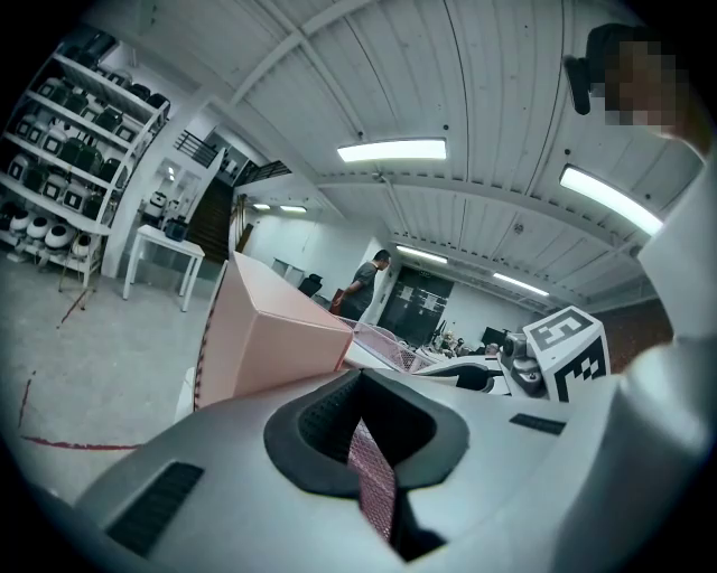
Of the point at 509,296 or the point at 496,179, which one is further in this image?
the point at 509,296

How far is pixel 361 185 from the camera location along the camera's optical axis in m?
2.446

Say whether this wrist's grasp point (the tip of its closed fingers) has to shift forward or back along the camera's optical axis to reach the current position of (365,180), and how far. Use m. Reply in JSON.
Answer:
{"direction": "forward", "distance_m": 2.271}

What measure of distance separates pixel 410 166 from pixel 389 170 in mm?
357

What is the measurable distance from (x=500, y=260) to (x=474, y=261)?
0.555 m

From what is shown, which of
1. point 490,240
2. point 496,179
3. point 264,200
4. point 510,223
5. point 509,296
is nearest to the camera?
point 496,179

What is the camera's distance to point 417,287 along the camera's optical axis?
4743 mm

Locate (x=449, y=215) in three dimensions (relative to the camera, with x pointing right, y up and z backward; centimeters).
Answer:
(151.4, 118.9, -252.2)

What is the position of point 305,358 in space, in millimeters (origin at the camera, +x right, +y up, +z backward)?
(-30, -40, -86)

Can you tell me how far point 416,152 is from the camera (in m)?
1.264

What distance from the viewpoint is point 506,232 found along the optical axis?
6.851 ft

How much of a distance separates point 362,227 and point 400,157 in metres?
2.333

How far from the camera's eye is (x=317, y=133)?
6.121 feet

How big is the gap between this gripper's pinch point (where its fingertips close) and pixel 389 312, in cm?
491.3

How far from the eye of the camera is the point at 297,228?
4456 mm

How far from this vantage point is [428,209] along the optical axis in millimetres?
2660

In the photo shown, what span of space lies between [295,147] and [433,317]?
497.9cm

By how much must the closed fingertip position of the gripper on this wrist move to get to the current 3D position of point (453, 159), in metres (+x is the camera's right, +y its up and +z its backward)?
(1.049, 1.489, -1.392)

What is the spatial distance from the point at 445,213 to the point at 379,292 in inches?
107.68

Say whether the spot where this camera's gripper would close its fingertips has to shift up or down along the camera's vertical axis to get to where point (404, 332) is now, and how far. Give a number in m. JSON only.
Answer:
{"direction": "down", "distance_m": 1.286}

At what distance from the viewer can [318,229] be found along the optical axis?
416.1 centimetres

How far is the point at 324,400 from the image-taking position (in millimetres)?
76

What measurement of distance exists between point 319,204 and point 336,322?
15.144 feet

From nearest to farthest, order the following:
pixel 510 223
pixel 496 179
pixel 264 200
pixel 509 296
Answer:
pixel 496 179 < pixel 510 223 < pixel 509 296 < pixel 264 200

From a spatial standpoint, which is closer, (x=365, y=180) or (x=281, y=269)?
(x=365, y=180)

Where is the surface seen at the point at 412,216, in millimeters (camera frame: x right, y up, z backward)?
(1042, 1365, -3092)

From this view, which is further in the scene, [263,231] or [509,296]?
[263,231]
